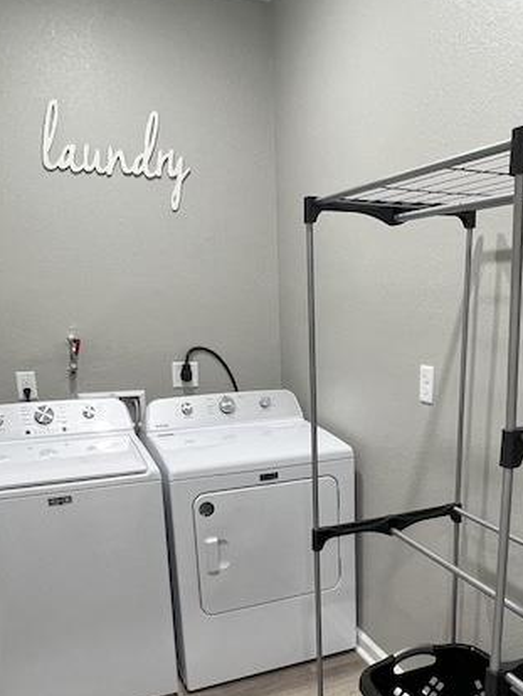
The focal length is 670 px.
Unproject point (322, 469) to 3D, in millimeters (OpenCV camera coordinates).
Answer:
(215, 436, 2319)

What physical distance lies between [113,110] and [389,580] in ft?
6.75

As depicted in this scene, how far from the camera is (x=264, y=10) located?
9.99 ft

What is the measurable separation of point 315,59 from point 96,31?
820mm

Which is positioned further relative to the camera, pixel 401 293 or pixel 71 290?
pixel 71 290

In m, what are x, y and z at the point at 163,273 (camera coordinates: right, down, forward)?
(-0.39, -0.28, 2.96)

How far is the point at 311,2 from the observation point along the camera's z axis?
266 centimetres

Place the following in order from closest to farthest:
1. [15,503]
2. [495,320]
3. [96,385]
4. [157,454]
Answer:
[495,320]
[15,503]
[157,454]
[96,385]

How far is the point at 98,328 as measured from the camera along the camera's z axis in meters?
2.89

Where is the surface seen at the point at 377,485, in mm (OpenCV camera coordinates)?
(414, 492, 2316)

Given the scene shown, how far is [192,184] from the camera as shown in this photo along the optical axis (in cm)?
299

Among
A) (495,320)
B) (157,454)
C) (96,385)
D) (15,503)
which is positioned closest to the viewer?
(495,320)

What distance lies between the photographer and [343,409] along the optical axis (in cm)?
254

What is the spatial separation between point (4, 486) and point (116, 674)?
29.7 inches

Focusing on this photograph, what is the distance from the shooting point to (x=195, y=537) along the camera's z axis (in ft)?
7.25

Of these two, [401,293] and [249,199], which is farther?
[249,199]

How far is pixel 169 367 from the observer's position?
298 cm

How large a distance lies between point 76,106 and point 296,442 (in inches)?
59.1

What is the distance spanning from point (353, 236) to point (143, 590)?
1.39m

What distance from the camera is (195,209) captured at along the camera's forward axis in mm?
3004

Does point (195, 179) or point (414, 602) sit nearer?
point (414, 602)

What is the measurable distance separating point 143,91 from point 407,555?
80.0 inches

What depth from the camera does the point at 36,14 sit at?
2763 mm
